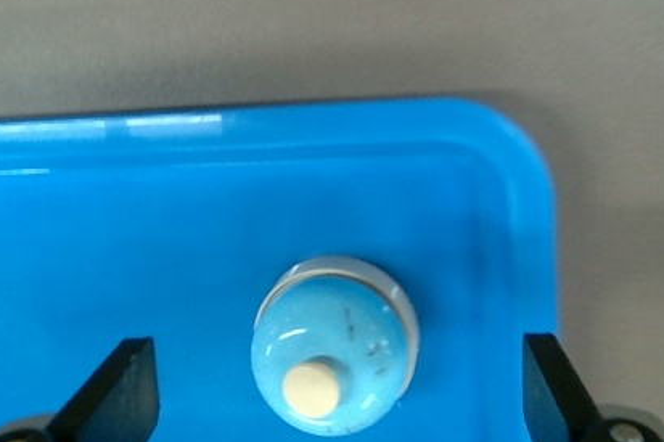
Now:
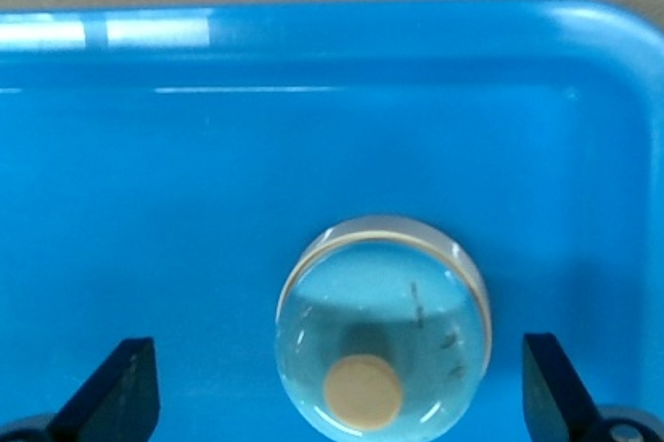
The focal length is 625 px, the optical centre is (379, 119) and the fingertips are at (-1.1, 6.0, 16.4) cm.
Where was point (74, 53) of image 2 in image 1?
[96, 143]
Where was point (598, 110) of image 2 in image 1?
[479, 173]
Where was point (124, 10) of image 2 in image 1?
[133, 112]
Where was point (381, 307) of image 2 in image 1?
[324, 326]
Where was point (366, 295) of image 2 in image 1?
[314, 317]
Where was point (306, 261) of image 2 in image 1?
[274, 292]
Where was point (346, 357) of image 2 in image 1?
[299, 364]
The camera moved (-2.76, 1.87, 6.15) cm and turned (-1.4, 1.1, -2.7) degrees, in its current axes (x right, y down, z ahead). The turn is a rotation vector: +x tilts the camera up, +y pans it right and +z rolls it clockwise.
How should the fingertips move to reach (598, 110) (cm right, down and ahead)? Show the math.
In image 1: (479, 173)
Lens distortion: small
Corrected for the turn = (479, 173) rotated by (1.4, -1.1, 2.7) degrees = (464, 162)
Parallax in x = 464 − 598 = -134 px
Pixels from centre = 464 − 379 = 85 px
Depth = (focal length × move right − pixels from centre × move ahead) ÷ parallax = (625 × (-2.76) − 85 × 6.15) ÷ (-134) = (-1725 − 522.75) ÷ (-134) = -2247.75 ÷ (-134) = 16.8 cm
Right of the camera = (x − centre x) × depth ÷ focal length = (598 − 379) × 16.8 ÷ 625 = 5.9 cm
Down from the camera = (y − centre y) × depth ÷ focal length = (110 − 119) × 16.8 ÷ 625 = -0.2 cm
From the fingertips = (right, down, depth) − fingertips = (5.9, -0.2, 16.8) − (-1.1, 6.0, 16.4) = (7.0, -6.2, 0.4) cm
Between the fingers? no
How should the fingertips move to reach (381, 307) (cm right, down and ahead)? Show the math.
In image 1: (324, 326)
Lens distortion: small
Corrected for the turn = (324, 326) rotated by (1.4, -1.1, 2.7) degrees = (303, 307)
Parallax in x = 303 − 381 = -78 px
Pixels from centre = 303 − 379 = -76 px
Depth = (focal length × move right − pixels from centre × move ahead) ÷ parallax = (625 × (-2.76) − (-76) × 6.15) ÷ (-78) = (-1725 − (-467.4)) ÷ (-78) = -1257.6 ÷ (-78) = 16.1 cm
Right of the camera = (x − centre x) × depth ÷ focal length = (381 − 379) × 16.1 ÷ 625 = 0.1 cm
Down from the camera = (y − centre y) × depth ÷ focal length = (307 − 119) × 16.1 ÷ 625 = 4.8 cm
From the fingertips = (right, down, depth) − fingertips = (0.1, 4.8, 16.1) − (-1.1, 6.0, 16.4) = (1.2, -1.2, -0.3) cm
Between the fingers? maybe
